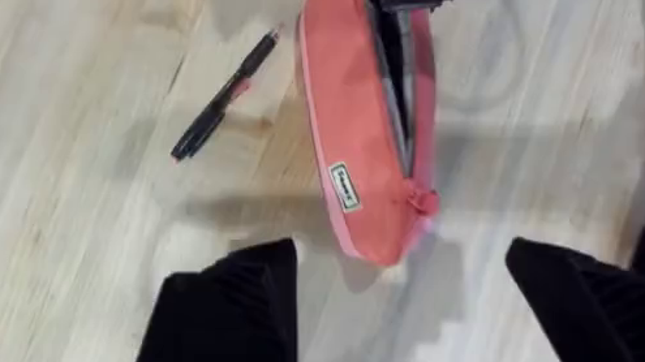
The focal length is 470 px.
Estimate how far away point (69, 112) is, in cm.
39.1
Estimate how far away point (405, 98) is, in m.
0.303
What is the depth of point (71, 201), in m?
0.387
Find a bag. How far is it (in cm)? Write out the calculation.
Pixel: (344, 188)
Edge pixels: (312, 125), (433, 117)
Apparent span = sqrt((433 - 312)^2 + (125 - 117)^2) = 121 px
True span ≈ 8.3 cm
Depth = focal length * true span / apparent span = 470 * 8.3 / 121 = 32.2 cm
